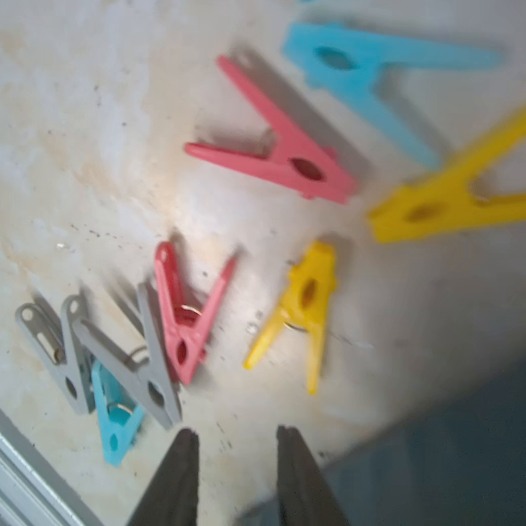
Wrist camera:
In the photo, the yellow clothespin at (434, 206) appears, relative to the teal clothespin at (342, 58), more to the right.
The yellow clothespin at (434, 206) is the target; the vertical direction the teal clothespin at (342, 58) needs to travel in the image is down.
